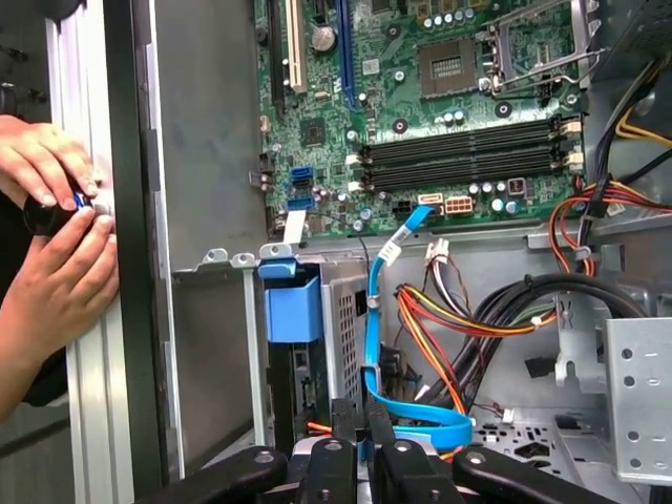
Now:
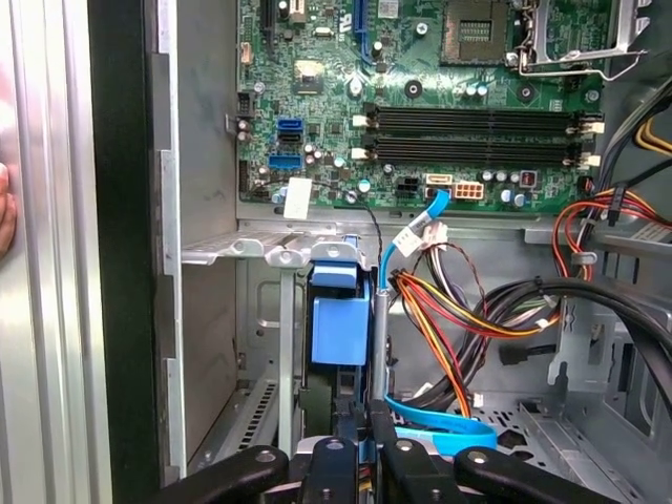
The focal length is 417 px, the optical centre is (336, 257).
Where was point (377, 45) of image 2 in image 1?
[361, 96]
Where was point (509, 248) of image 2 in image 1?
[517, 256]
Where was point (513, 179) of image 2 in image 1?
[500, 188]
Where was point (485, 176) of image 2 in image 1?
[472, 190]
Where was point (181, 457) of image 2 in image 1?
[177, 421]
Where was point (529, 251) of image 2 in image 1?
[542, 257]
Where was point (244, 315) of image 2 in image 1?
hidden
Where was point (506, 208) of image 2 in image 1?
[503, 217]
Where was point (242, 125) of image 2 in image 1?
[263, 178]
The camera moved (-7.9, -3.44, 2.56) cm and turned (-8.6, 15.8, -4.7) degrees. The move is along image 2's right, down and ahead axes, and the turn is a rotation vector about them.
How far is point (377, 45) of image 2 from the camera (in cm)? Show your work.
In image 1: (361, 96)
Lens distortion: small
Corrected for the turn = (361, 96) rotated by (8.6, -15.8, 4.7) degrees = (259, 13)
Parallax in x = 259 - 377 = -118 px
Pixels from centre = 259 - 336 = -77 px
Depth = (focal length · move right - pixels from centre · move ahead) / parallax = (417 · (-7.9) - (-77) · 2.56) / (-118) = (-3294.3 - (-197.12)) / (-118) = -3097.18 / (-118) = 26.2 cm
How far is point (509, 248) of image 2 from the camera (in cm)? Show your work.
In image 1: (517, 256)
Lens distortion: small
Corrected for the turn = (517, 256) rotated by (8.6, -15.8, 4.7) degrees = (395, 204)
Parallax in x = 395 - 509 = -114 px
Pixels from centre = 395 - 336 = 59 px
Depth = (focal length · move right - pixels from centre · move ahead) / parallax = (417 · (-7.9) - 59 · 2.56) / (-114) = (-3294.3 - 151.04) / (-114) = -3445.34 / (-114) = 30.2 cm
